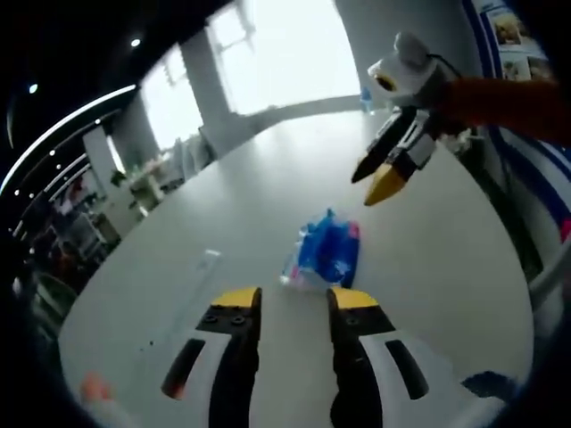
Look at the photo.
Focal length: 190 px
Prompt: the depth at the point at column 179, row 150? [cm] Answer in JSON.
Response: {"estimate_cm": 207.7}

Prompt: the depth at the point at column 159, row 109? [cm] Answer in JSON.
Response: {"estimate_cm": 268.0}

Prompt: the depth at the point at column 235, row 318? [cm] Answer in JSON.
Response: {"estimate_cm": 7.2}

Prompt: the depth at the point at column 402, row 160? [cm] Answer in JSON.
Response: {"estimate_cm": 15.3}

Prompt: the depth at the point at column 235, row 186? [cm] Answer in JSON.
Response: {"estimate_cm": 62.2}

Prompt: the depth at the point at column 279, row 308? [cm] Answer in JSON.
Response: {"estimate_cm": 23.6}

